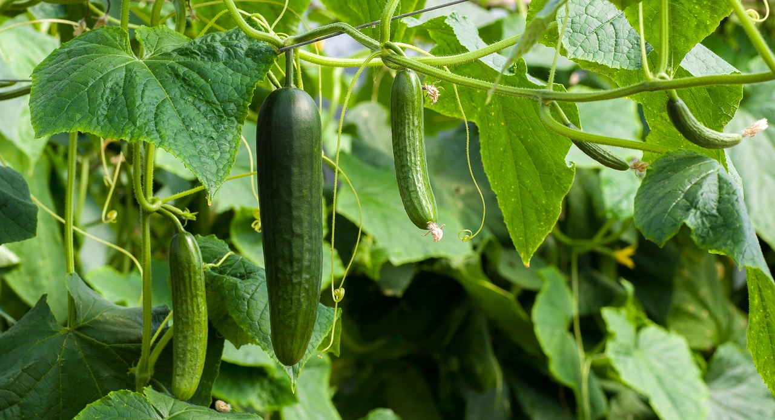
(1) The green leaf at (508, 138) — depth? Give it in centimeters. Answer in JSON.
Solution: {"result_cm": 78.3}
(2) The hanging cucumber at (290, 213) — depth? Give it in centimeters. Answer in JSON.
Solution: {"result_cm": 60.4}
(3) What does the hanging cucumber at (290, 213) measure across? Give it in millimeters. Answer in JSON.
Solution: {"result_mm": 36}
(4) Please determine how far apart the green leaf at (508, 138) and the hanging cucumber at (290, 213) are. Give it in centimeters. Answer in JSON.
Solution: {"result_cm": 24.0}
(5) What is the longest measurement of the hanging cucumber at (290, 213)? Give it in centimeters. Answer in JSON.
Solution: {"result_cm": 18.3}
